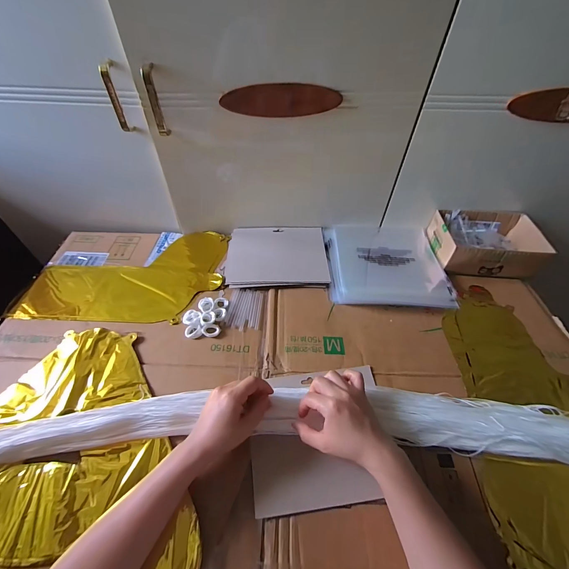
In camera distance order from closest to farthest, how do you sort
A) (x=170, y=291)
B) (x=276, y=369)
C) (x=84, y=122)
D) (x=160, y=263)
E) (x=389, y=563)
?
(x=389, y=563)
(x=276, y=369)
(x=170, y=291)
(x=160, y=263)
(x=84, y=122)

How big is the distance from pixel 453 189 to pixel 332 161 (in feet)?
0.954

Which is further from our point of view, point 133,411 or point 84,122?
point 84,122

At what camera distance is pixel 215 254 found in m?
0.645

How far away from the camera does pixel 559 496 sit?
0.389 metres

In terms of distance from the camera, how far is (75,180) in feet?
3.011

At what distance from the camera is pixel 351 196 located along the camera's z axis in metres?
0.685

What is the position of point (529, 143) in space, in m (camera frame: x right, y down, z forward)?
(0.501, -0.289, 0.621)

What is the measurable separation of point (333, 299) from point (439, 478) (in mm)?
298

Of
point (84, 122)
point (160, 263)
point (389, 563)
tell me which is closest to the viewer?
point (389, 563)

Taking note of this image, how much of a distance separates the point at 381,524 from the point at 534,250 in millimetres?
585

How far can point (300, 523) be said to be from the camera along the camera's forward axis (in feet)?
1.166

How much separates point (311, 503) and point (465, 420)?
9.13 inches

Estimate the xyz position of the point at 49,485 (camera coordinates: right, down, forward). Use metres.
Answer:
(-0.293, 0.249, 0.355)

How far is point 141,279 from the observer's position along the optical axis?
56.6cm

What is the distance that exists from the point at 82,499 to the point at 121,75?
23.89 inches

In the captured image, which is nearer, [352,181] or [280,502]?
[280,502]

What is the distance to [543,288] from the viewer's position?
1320mm

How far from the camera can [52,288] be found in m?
0.562

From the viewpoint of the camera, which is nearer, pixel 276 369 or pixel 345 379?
pixel 345 379

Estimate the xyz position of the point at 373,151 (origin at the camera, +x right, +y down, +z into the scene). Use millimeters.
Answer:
(197, -298, 662)

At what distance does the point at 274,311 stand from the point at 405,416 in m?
0.261

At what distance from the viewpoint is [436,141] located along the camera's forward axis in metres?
0.661
